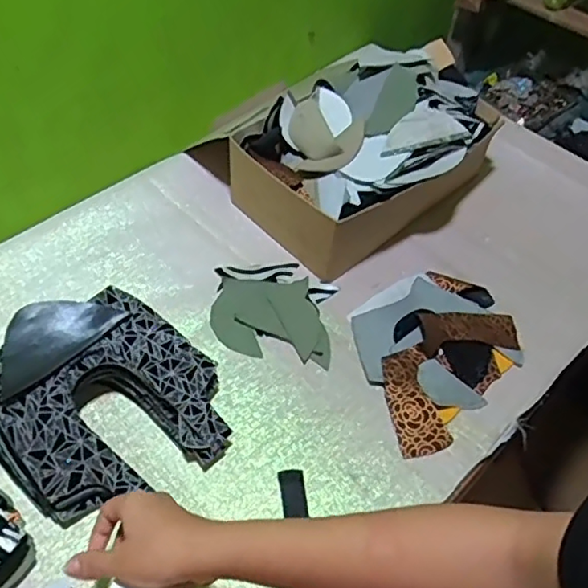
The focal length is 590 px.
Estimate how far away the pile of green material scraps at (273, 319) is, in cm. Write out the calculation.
Edges: (210, 324), (323, 324)
Physical size: about 13.5 cm
Size in the image = 323 - 210 = 113 px
Distance = focal length * physical size / size in the image = 590 * 13.5 / 113 = 70.5 cm
